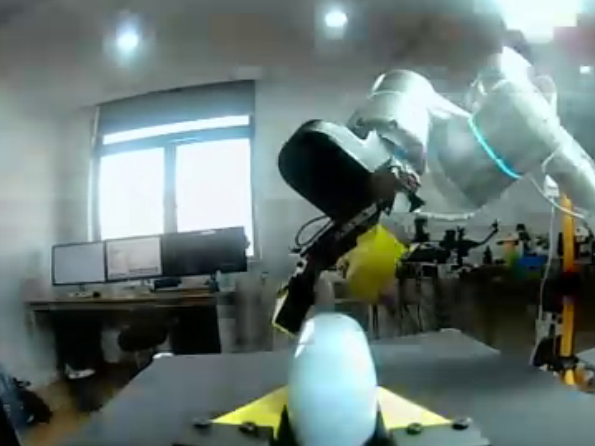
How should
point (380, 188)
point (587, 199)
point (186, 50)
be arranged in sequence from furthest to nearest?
point (186, 50)
point (587, 199)
point (380, 188)

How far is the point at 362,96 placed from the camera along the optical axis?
2.883 meters

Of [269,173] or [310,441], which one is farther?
[269,173]

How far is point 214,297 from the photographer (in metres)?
2.025

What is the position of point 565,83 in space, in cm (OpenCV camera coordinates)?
(265.4, -152.7, 256.4)

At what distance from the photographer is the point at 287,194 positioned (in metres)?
2.832

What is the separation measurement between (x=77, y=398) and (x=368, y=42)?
10.771 ft

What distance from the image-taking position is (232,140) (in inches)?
117.05

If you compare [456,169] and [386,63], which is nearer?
[456,169]

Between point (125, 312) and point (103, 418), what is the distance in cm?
237.4

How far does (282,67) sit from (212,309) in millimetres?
1977

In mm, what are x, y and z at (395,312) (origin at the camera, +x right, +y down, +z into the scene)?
(716, 654, 2433)

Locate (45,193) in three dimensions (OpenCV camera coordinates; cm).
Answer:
(-222.9, -32.5, 248.8)

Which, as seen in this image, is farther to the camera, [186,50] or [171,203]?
[171,203]

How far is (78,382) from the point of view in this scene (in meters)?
1.731

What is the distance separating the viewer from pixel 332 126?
0.900 ft

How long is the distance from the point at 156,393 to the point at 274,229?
2.335 meters

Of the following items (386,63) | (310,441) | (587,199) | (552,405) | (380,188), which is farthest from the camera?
(386,63)

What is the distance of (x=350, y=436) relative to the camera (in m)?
0.078

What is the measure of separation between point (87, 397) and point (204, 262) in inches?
50.42

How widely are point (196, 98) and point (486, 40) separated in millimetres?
2481

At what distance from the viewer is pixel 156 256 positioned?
2438mm

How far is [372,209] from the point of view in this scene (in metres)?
0.261
